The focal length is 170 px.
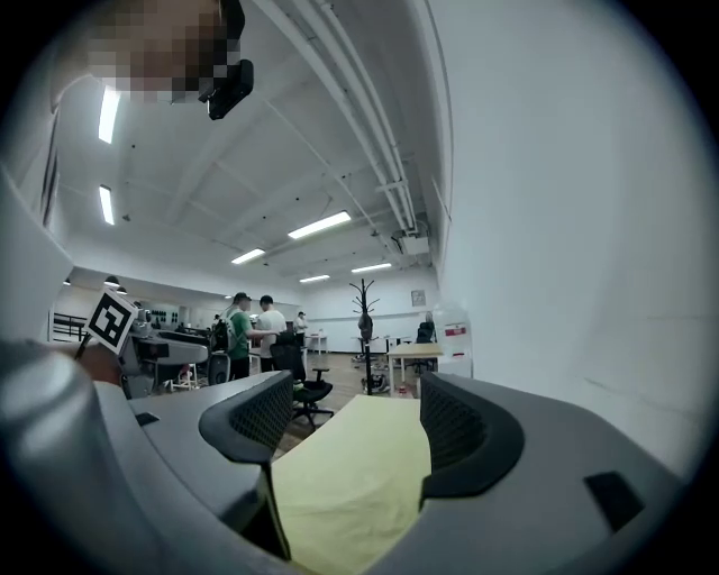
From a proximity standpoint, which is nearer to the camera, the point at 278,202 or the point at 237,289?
the point at 278,202

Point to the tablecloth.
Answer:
(348, 482)

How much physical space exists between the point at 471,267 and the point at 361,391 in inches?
105.52

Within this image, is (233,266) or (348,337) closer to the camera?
(233,266)

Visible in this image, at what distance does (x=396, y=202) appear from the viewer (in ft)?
7.00

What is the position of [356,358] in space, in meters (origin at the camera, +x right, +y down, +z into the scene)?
(-0.028, 2.211, 5.097)

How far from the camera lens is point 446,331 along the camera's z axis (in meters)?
1.37

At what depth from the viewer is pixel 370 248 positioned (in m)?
4.90

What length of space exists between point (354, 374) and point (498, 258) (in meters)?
3.87

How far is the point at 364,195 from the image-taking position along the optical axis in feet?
9.84

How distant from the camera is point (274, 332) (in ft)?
6.81

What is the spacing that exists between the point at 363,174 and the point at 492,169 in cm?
256.3

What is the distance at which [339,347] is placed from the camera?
20.423 ft

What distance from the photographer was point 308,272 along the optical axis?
20.008 ft

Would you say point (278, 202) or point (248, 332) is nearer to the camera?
point (248, 332)

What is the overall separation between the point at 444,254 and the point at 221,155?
3.84 metres

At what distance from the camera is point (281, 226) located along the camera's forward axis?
146.99 inches

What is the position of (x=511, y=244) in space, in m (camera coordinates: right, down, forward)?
(0.557, -0.160, 0.479)
